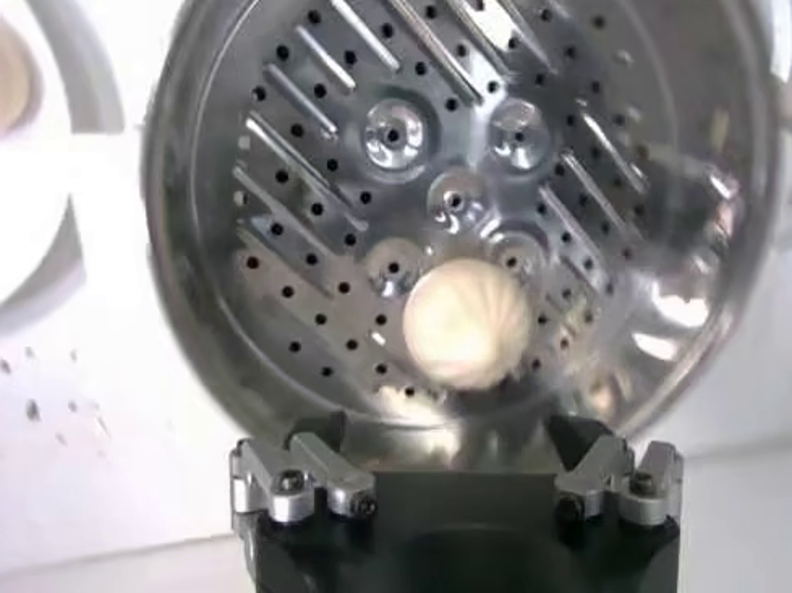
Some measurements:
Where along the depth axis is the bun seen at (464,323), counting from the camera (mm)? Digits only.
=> 287
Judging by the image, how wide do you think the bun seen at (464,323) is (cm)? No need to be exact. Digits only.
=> 7
